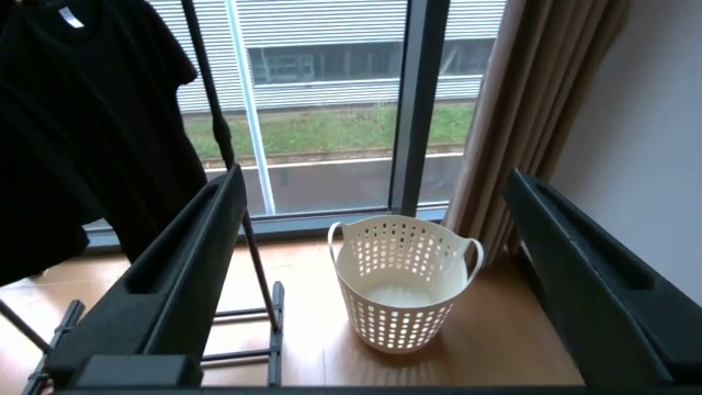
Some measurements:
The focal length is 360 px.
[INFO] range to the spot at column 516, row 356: 1.16 m
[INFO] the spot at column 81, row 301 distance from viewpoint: 1.31 m
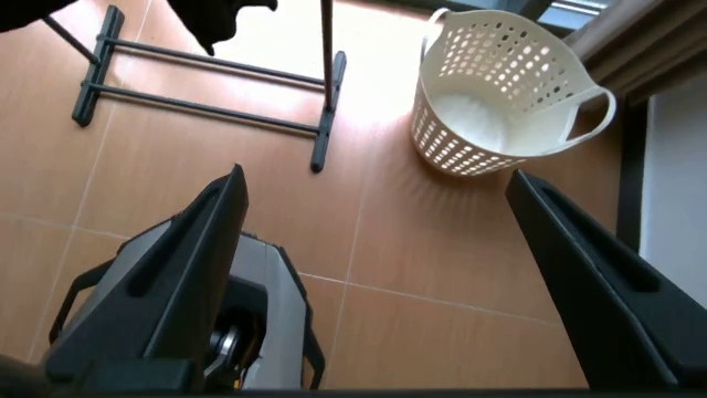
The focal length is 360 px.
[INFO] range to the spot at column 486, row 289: 1.06 m
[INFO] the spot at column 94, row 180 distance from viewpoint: 1.04 m
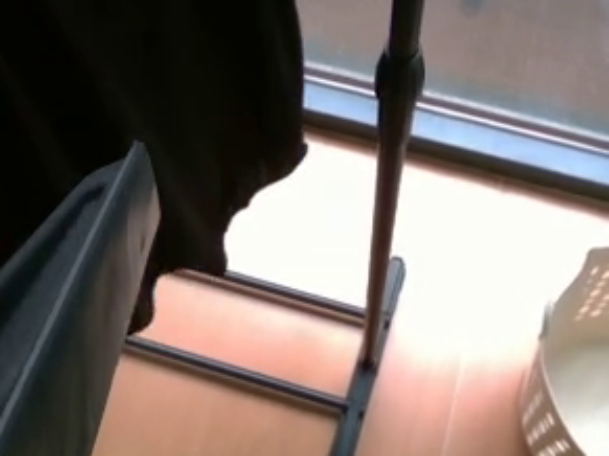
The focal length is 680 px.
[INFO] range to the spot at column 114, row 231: 0.17 m
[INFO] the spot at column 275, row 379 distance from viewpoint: 1.20 m
